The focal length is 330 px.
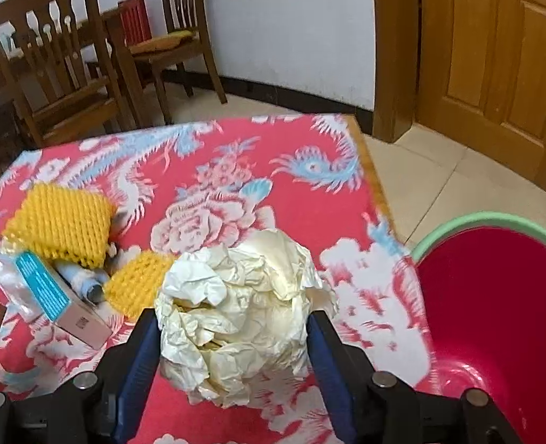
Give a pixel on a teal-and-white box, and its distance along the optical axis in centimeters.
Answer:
[51,294], 17.3 centimeters

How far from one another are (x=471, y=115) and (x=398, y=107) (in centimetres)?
35.7

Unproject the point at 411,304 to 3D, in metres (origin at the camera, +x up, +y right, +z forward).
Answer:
(-0.056, 0.096, 0.207)

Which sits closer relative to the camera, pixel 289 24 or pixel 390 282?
pixel 390 282

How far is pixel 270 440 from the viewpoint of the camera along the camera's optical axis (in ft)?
0.497

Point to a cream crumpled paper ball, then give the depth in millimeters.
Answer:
(239, 312), 101 millimeters

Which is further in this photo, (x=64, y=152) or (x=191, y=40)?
(x=191, y=40)

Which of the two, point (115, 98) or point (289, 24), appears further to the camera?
point (289, 24)

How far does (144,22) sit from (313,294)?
2412 millimetres

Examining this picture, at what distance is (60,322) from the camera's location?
0.163m

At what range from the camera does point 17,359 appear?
0.608 feet

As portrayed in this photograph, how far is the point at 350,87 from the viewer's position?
54.17 inches

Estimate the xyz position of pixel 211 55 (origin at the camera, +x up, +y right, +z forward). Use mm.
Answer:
(933, -322, 1644)

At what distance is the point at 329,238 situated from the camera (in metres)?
0.260

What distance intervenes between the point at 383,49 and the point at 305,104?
0.566 meters

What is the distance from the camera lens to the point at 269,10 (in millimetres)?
1372

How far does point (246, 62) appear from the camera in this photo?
1.691 meters

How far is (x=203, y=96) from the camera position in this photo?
198.0 centimetres

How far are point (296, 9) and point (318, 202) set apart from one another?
1374 mm
